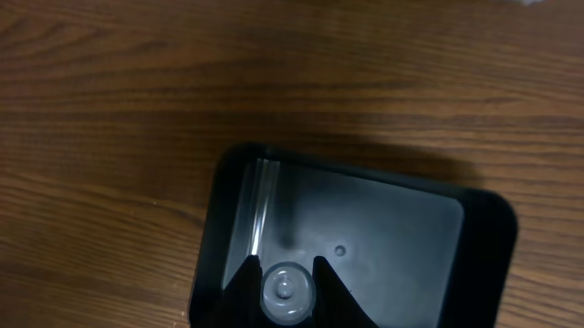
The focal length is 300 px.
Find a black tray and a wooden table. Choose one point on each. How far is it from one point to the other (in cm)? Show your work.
Black tray: pixel (483, 246), depth ≈ 18.9 cm
Wooden table: pixel (109, 108), depth ≈ 23.4 cm
Offset in the image plane ≈ 28.5 cm
Depth offset = 23.4 - 18.9 = 4.5 cm
Distance = √(offset in the image plane² + depth offset²) = √(28.5² + 4.5²) = 28.9 cm
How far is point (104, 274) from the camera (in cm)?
23.6
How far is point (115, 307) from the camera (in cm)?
23.5
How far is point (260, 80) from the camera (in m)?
0.226
